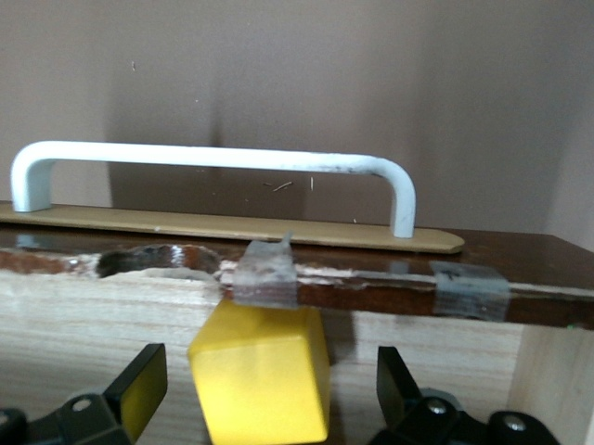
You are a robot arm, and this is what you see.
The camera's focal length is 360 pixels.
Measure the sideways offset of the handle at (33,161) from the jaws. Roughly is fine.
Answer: left: 100 mm
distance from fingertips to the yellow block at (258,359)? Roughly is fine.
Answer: 25 mm
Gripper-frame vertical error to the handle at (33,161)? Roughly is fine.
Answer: up: 87 mm
